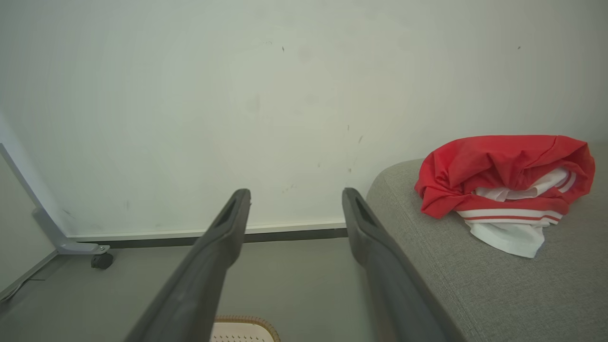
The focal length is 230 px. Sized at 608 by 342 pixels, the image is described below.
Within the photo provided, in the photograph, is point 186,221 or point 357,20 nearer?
point 357,20

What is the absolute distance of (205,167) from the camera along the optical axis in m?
0.700

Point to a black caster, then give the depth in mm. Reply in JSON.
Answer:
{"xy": [102, 260], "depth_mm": 768}

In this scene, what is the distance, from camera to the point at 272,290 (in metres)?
0.664

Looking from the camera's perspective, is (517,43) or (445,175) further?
(517,43)

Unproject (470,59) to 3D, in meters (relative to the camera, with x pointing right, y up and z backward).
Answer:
(0.399, 0.315, -0.526)

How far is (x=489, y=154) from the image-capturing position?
25.5cm

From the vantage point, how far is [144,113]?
62.9cm

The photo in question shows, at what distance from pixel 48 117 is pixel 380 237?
0.995m

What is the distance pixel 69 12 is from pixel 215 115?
0.420 meters

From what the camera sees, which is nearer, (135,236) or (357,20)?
(357,20)

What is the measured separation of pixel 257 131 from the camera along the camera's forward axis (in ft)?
2.099

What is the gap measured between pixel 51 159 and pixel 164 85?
0.501m

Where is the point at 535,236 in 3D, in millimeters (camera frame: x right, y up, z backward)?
(260, -51, -243)

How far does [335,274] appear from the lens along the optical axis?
683 millimetres

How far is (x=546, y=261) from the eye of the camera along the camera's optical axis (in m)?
0.234

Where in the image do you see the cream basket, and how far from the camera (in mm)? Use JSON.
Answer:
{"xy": [242, 327], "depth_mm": 453}

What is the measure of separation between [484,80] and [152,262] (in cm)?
114.2

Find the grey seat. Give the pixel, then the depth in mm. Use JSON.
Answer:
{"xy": [499, 294], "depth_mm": 228}

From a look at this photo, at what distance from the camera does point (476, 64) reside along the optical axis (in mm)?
529
